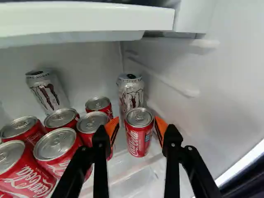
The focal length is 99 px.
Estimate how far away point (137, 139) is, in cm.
18.3
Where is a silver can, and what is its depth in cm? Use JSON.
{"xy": [130, 88], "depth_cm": 20.9}
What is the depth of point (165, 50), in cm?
16.5
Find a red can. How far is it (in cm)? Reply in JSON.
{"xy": [138, 137], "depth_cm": 18.1}
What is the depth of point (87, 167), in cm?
11.6
